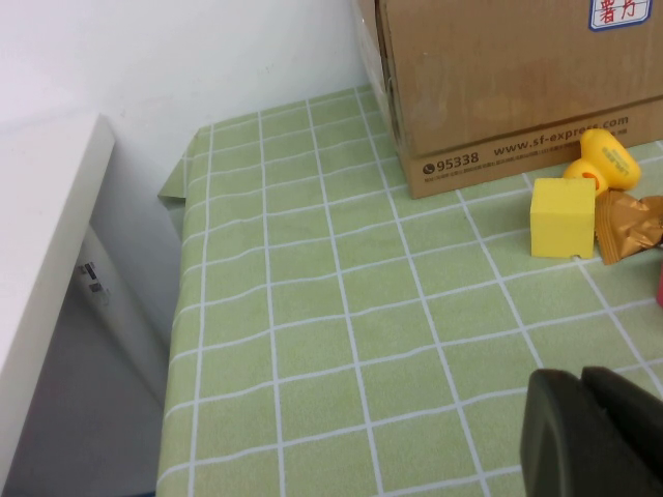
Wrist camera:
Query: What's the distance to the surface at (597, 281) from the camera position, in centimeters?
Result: 38.0 centimeters
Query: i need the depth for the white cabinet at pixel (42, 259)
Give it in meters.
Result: 0.480 meters
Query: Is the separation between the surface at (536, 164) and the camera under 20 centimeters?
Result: No
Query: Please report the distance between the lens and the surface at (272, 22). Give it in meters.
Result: 0.595 meters
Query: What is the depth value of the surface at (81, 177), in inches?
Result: 22.5 inches
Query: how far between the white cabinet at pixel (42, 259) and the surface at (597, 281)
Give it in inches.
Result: 15.4 inches
